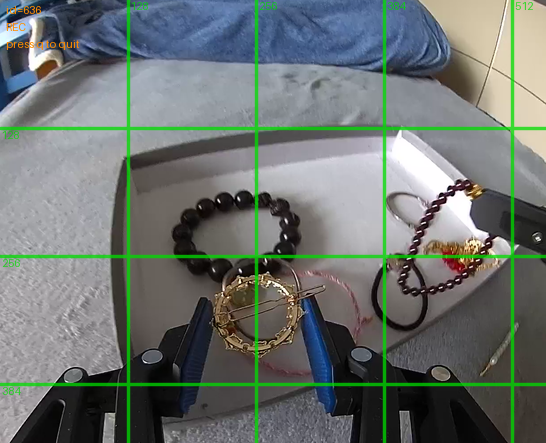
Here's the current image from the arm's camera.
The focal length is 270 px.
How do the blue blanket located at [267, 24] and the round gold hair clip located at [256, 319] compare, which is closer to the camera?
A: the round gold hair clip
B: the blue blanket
A
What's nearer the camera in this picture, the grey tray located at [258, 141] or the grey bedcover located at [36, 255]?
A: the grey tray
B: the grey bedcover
B
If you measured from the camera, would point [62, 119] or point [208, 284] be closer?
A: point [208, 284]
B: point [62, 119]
A
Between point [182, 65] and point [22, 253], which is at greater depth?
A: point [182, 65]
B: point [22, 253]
A
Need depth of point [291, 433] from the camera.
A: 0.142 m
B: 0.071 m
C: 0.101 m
C
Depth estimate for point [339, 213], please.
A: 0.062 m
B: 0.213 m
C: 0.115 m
B
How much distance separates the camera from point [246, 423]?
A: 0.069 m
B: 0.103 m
B
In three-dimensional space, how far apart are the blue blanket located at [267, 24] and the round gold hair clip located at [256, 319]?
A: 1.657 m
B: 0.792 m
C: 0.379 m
B
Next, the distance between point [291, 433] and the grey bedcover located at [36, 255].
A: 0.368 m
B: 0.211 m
B
